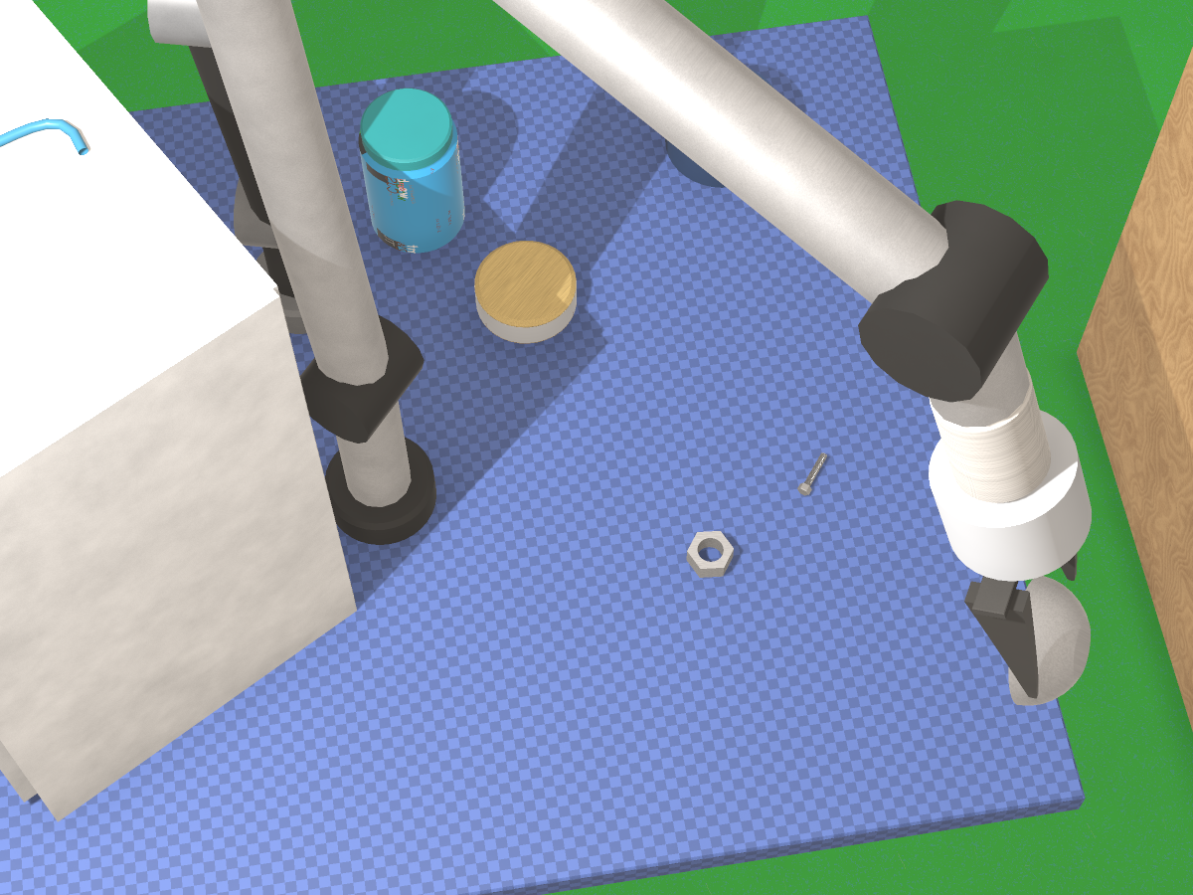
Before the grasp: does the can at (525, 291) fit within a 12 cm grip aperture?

yes

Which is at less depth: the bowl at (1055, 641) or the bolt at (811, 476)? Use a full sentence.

When the bowl at (1055, 641) and the bolt at (811, 476) are compared by distance to the camera, the closer is the bowl.

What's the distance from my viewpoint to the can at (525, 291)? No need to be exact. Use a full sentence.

The camera sees the can at (525, 291) at a depth of 181 cm.

